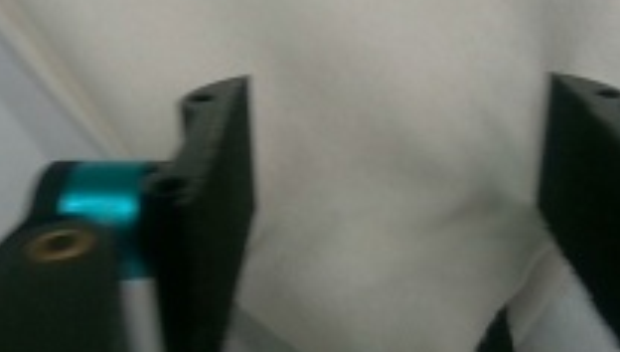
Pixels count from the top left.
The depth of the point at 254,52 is 12.4 centimeters.
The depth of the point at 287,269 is 9.4 centimeters.
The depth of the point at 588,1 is 12.0 centimeters.
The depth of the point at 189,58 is 12.7 centimeters.
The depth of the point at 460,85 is 11.2 centimeters.
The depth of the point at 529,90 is 11.2 centimeters.
